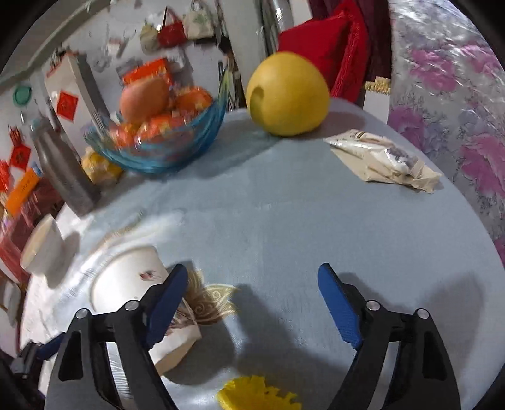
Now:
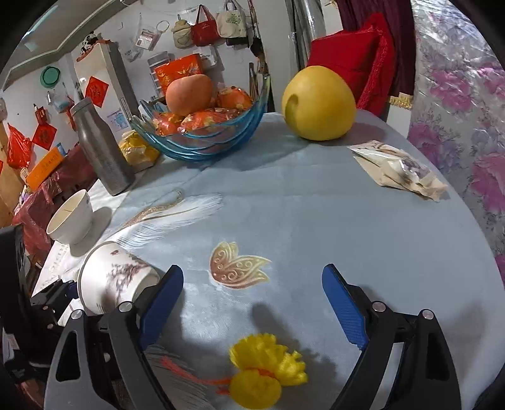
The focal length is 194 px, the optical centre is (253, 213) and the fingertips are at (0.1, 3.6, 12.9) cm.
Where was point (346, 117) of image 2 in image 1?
[319, 107]
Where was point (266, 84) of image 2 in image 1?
[224, 82]
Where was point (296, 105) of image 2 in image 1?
[261, 98]
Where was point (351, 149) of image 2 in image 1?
[328, 141]
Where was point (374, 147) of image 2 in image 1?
[354, 137]
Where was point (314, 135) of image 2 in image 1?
[285, 129]
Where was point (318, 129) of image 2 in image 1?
[289, 123]
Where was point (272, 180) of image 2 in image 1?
[240, 185]
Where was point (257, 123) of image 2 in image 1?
[219, 123]
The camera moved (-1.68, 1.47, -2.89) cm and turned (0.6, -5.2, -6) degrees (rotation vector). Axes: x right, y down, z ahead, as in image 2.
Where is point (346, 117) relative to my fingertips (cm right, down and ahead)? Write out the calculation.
In image 1: (319, 107)
Lens distortion: too large to triangulate
Depth ≈ 23.1 cm
Right of the camera ≈ 13.3 cm
Down from the camera ≈ -13.9 cm
Offset = (right, down, depth) - fingertips = (13.3, -13.9, 23.1) - (0.1, 3.6, 12.9) = (13.2, -17.5, 10.2) cm
Between the fingers? no
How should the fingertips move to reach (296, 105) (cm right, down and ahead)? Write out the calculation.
In image 1: (261, 98)
Lens distortion: too large to triangulate
Depth ≈ 24.0 cm
Right of the camera ≈ 6.0 cm
Down from the camera ≈ -15.4 cm
Offset = (right, down, depth) - fingertips = (6.0, -15.4, 24.0) - (0.1, 3.6, 12.9) = (5.9, -19.0, 11.1) cm
Between the fingers? no
